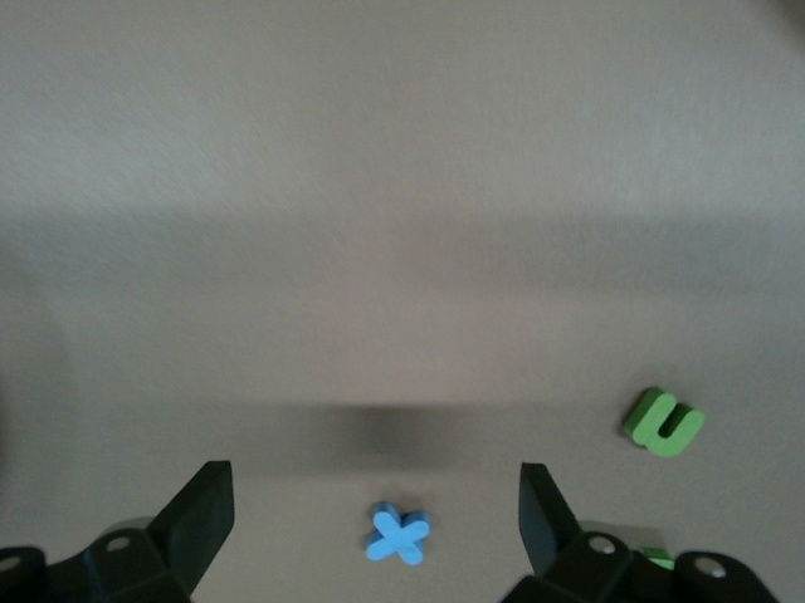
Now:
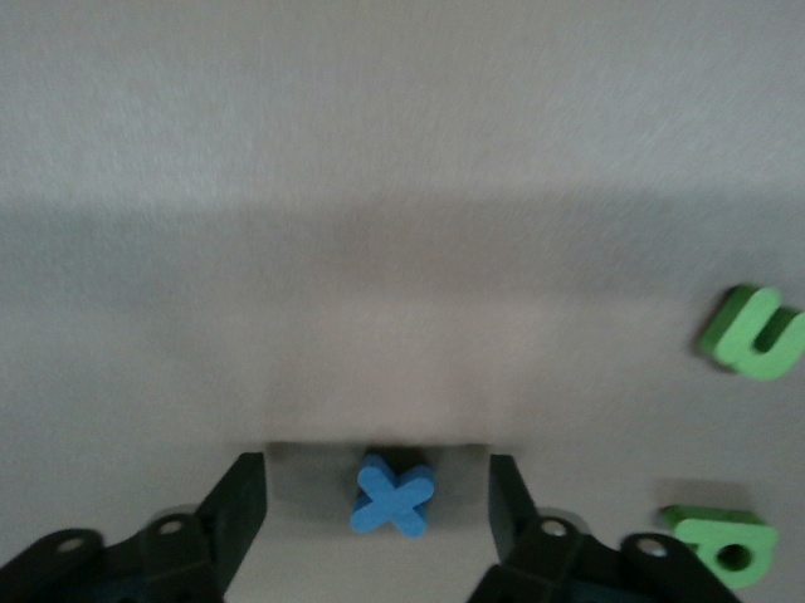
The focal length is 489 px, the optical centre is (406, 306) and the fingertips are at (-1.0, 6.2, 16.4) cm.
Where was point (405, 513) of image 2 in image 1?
[407, 546]
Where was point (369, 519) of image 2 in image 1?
[380, 550]
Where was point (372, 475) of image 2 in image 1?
[385, 518]
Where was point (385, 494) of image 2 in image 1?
[393, 532]
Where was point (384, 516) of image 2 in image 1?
[392, 548]
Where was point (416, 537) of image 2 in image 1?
[415, 563]
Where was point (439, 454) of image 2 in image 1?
[435, 503]
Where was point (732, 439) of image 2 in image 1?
[648, 495]
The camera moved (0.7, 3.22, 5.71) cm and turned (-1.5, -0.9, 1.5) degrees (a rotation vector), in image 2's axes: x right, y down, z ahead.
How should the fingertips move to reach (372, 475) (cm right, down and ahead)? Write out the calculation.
Match in image 1: (385, 518)
Lens distortion: small, but there's too little parallax to triangulate reliably
Estimated depth ≈ 14.8 cm
Right of the camera = (x - centre x) × depth / focal length = (372 - 406) × 14.8 / 489 = -1.0 cm
Down from the camera = (y - centre y) × depth / focal length = (475 - 306) × 14.8 / 489 = 5.1 cm
From the fingertips = (right, down, depth) - fingertips = (-1.0, 5.1, 14.8) - (-1.0, 6.2, 16.4) = (0.0, -1.1, -1.6) cm
Between the fingers? maybe
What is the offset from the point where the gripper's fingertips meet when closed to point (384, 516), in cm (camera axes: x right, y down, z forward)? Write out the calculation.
Match in image 1: (392, 548)
Lens distortion: small
Corrected for the turn = (392, 548) rotated by (1.5, 0.9, -1.5) degrees = (406, 532)
Parallax in x = 406 - 384 = 22 px
Pixels from centre = 406 - 406 = 0 px
Depth = (focal length × move right - pixels from centre × move ahead) / parallax = (489 × 0.7 - 0 × 5.71) / 22 = (342.3 - 0) / 22 = 342.3 / 22 = 15.6 cm
Right of the camera = (x - centre x) × depth / focal length = (384 - 406) × 15.6 / 489 = -0.7 cm
Down from the camera = (y - centre y) × depth / focal length = (516 - 306) × 15.6 / 489 = 6.7 cm
From the fingertips = (right, down, depth) - fingertips = (-0.7, 6.7, 15.6) - (-1.0, 6.2, 16.4) = (0.3, 0.5, -0.8) cm
Between the fingers? yes
